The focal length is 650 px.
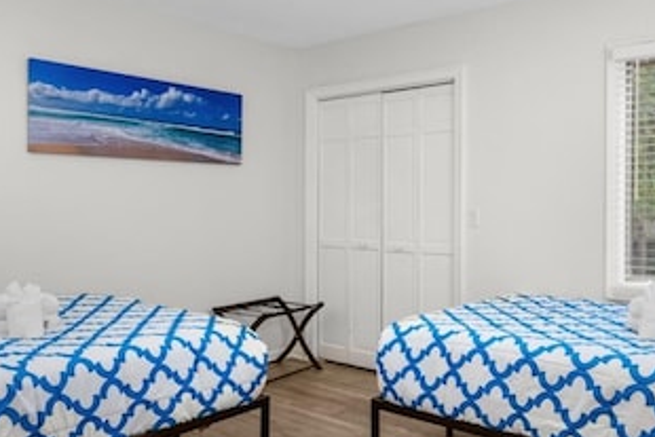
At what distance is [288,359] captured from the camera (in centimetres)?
522

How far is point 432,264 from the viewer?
4.65 metres

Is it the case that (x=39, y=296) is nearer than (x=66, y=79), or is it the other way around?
(x=39, y=296)

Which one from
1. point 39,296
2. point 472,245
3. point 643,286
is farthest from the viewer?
point 472,245

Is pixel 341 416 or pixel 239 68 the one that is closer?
pixel 341 416

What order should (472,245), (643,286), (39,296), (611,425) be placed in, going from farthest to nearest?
(472,245) > (643,286) > (39,296) > (611,425)

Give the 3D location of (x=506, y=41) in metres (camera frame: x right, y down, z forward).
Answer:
(1.16, -1.16, 4.22)

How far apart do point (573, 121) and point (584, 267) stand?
884 mm

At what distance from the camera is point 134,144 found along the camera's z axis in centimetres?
422

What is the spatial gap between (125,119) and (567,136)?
2.78m

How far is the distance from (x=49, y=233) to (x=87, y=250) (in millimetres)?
273

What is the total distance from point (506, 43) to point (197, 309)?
9.18 feet

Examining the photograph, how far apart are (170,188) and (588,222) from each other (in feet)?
8.92

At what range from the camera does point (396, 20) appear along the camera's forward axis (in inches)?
181

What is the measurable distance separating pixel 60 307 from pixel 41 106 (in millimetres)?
1196

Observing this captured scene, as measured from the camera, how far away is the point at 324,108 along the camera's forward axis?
5.26m

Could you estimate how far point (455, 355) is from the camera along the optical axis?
2.82 meters

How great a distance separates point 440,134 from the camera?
181 inches

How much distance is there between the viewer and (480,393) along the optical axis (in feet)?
8.91

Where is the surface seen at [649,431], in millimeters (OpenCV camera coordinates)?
(1146, 758, 2312)

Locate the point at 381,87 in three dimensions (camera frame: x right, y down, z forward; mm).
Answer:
(405, -983, 4857)

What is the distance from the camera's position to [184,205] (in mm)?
4558

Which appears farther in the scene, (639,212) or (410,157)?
(410,157)
